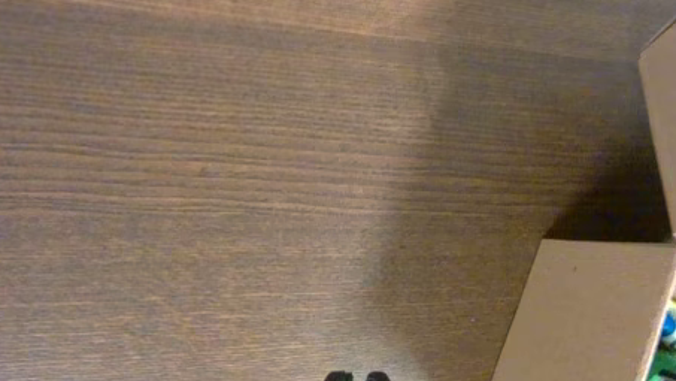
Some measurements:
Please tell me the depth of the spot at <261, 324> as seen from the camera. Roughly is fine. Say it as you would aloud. Twenty-six centimetres
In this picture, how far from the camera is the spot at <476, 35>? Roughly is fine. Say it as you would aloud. Thirty centimetres
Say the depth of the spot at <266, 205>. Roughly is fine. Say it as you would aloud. Twenty-seven centimetres
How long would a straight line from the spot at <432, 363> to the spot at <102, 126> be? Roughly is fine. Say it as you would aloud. Twenty-three centimetres
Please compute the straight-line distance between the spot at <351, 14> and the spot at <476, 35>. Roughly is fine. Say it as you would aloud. Eight centimetres
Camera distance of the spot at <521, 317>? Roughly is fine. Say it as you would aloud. Twenty-nine centimetres
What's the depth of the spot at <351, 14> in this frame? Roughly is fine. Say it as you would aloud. Twenty-nine centimetres
